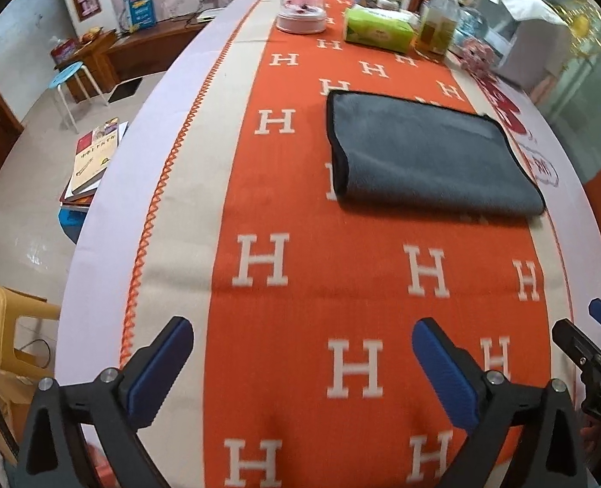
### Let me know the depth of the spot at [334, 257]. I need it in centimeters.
22.9 centimeters

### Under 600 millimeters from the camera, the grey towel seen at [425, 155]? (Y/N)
Y

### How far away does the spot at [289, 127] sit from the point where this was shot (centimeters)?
29.3 centimeters

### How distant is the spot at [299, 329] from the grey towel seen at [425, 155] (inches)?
9.3 inches

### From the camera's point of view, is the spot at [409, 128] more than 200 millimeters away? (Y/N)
Y

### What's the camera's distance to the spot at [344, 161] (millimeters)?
231 millimeters

